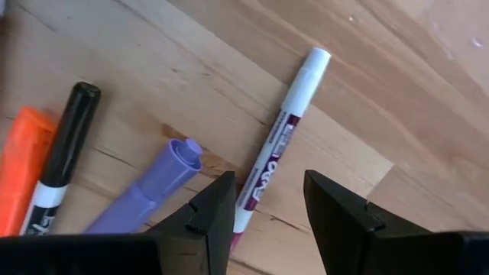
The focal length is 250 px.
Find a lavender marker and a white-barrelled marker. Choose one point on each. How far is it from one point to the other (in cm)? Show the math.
Lavender marker: pixel (150, 189), depth ≈ 10.3 cm
White-barrelled marker: pixel (276, 147), depth ≈ 10.6 cm
Gap in the image plane ≈ 5.6 cm
Depth gap = 10.6 − 10.3 = 0.3 cm
Distance = √(gap in the image plane² + depth gap²) = √(5.6² + 0.3²) = 5.6 cm
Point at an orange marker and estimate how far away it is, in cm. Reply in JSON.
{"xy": [16, 165], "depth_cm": 10.4}
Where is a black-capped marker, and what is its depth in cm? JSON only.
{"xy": [66, 149], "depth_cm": 10.2}
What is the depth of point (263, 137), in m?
0.11
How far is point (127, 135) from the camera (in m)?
0.11
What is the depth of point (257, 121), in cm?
11.1
